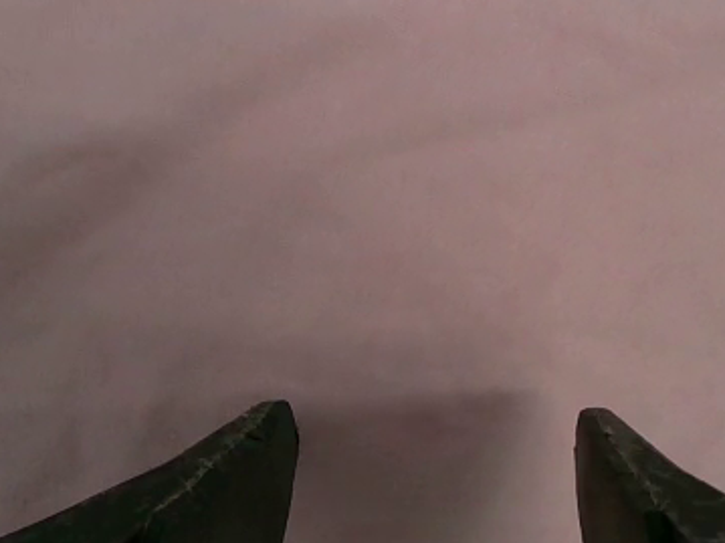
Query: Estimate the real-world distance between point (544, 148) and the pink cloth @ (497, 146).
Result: About 1.0 centimeters, straight-line.
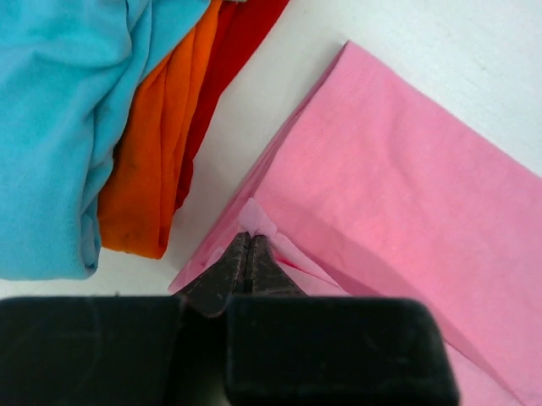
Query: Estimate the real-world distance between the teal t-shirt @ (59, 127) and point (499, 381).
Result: About 29.8 centimeters, straight-line.
